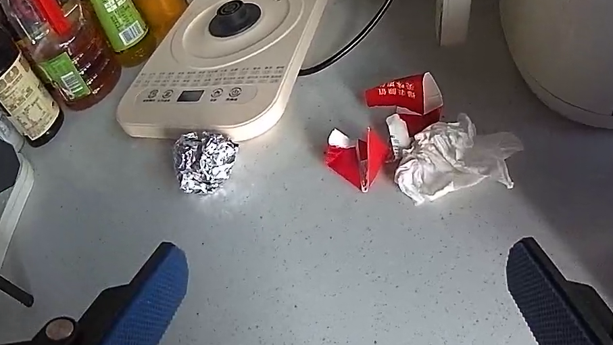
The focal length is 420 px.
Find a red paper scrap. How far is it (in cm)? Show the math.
Position in the image: (358, 160)
Opposite edges: (330, 133), (379, 169)
Size in the image = sqrt((379 - 330)^2 + (169 - 133)^2) = 61 px
Real size ≈ 4.1 cm
Depth = focal length * real size / size in the image = 420 * 4.1 / 61 = 28.2 cm
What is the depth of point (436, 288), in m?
0.223
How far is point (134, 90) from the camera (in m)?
0.361
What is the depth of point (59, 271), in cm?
26.9
